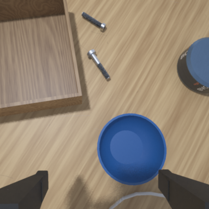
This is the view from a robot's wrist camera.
Describe the move, relative to the hand, that would put the fingertips at the bin located at x=13, y=57. In centimeters, please. Answer in JSON. Count left and down and forward as positive.

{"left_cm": 13.7, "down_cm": -13.3, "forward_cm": 14.9}

Find the gripper displacement, left-right and up-down in the camera view, that aligns it with the can located at x=205, y=65. In centimeters, please. Answer in JSON. Positive means left and down.

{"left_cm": -16.3, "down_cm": -11.6}

Please estimate how far the can located at x=205, y=65 lies ahead of the gripper tips along its pointing axis. In centimeters, please. Answer in JSON.

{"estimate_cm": 12.6}

